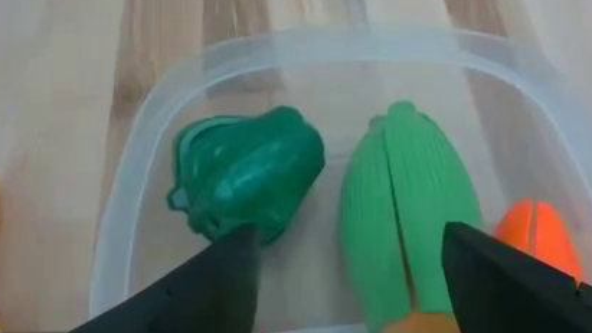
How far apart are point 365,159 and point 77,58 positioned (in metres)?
0.17

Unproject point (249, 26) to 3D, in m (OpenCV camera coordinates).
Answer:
(-0.024, -0.074, 0.249)

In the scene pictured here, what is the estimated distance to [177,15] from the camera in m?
0.25

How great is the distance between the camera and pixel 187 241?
0.20 m

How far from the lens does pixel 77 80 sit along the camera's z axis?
23.5 centimetres

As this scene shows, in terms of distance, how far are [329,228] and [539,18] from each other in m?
0.17

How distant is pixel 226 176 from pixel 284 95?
0.09m

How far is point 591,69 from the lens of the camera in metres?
0.23

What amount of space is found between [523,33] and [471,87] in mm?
48

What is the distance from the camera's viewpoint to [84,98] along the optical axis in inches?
9.05

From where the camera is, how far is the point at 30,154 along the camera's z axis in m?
0.22

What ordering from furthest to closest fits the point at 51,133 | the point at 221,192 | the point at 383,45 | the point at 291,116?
the point at 383,45, the point at 51,133, the point at 291,116, the point at 221,192

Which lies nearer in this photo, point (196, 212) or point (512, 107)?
point (196, 212)

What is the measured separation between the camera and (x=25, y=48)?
0.805 ft

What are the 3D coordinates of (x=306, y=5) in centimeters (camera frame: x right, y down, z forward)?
(0.6, -8.8, 25.5)

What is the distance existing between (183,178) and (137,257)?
5.3 cm

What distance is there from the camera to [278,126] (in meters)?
0.17

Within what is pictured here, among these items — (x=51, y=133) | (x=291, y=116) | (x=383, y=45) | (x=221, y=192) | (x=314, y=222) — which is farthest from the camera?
(x=383, y=45)

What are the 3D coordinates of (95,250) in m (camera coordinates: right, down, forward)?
(-0.082, 0.034, 0.195)

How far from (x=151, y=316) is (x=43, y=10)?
25.0 centimetres

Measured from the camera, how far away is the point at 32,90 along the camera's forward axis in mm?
233

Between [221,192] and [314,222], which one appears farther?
[314,222]

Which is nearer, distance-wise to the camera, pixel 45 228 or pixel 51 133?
pixel 45 228
